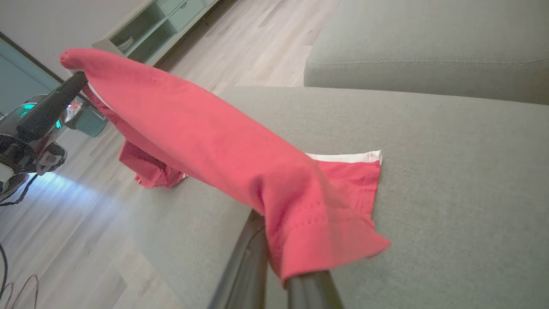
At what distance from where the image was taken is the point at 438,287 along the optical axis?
218mm

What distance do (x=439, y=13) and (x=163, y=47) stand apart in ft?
7.36

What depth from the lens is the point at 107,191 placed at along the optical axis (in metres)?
1.44

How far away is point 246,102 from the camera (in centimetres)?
58.3

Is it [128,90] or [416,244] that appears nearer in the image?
[128,90]

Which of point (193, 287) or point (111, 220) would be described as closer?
point (193, 287)

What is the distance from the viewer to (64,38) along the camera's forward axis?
1.60m

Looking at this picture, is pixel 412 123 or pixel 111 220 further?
pixel 111 220

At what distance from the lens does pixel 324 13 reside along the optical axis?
146.4 cm

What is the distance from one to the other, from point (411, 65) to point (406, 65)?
11 mm

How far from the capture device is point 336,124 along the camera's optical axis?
0.40 metres

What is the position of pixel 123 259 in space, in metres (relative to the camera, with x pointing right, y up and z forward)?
(-0.741, -0.432, 1.014)

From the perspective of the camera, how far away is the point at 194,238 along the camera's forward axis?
41.0cm

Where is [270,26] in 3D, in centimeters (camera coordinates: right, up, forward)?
(-3.3, 119.6, 172.0)

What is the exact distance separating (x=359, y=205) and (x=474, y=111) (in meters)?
0.24

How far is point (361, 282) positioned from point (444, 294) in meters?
0.08

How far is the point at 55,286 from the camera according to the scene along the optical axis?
1115mm
